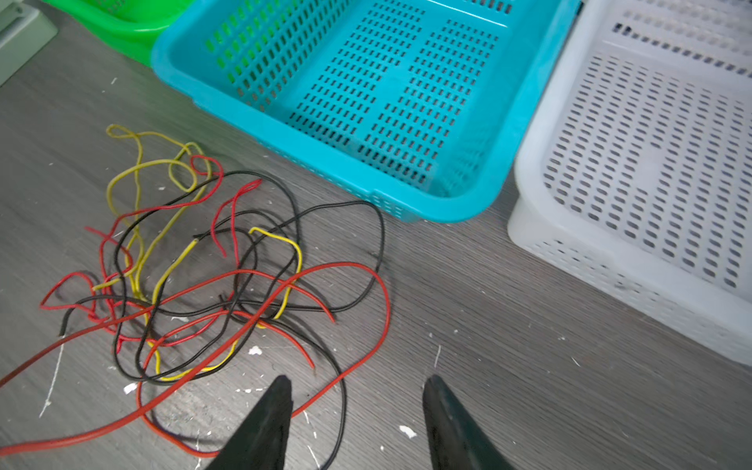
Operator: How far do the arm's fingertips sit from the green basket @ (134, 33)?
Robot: 30.0 centimeters
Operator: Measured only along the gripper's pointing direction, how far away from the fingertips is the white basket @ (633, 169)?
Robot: 19.8 centimeters
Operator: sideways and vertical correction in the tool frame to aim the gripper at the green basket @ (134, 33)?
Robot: left by 18.6 centimeters; up by 13.1 centimeters
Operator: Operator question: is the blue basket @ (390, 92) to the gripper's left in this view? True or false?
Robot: false
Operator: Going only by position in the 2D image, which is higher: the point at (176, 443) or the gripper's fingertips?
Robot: the gripper's fingertips
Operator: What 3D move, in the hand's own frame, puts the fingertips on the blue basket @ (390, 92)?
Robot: right by 2.9 centimeters; up by 9.2 centimeters; forward by 27.0 centimeters
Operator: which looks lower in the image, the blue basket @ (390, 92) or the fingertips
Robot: the fingertips
